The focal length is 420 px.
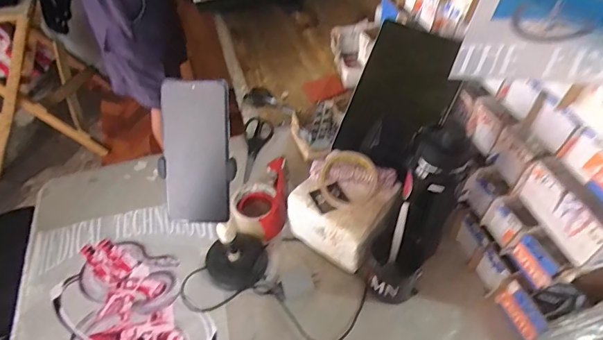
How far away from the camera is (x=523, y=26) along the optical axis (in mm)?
469

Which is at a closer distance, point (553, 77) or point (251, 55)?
point (553, 77)

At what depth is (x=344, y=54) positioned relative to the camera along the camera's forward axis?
1.123m

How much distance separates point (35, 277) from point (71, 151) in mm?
1641

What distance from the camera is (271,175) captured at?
0.844 m

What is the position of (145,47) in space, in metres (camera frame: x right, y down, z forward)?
(-0.525, -0.413, 1.420)

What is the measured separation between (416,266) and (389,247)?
0.191ft

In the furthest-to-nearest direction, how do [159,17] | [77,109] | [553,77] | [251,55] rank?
[77,109] > [159,17] > [251,55] > [553,77]

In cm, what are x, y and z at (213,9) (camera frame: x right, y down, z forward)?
(-29.3, -53.7, 140.8)

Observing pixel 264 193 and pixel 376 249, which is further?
pixel 264 193

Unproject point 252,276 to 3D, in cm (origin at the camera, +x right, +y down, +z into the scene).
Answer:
(-8.4, 18.4, 72.7)

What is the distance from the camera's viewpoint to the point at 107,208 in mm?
905

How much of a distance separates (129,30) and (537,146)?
1.184 metres

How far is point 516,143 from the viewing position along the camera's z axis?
0.592m

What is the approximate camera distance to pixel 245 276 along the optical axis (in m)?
0.727

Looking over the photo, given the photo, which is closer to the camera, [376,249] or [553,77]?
[553,77]

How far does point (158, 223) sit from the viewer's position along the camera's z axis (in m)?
0.811

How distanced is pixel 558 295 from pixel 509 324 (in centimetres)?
8.8

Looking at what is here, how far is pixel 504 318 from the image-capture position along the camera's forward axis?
65.5 centimetres

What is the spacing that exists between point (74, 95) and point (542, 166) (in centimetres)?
230.9

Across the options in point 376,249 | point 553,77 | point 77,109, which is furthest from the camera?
point 77,109

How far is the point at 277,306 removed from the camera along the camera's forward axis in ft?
2.259

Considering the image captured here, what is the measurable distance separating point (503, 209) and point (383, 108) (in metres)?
0.272
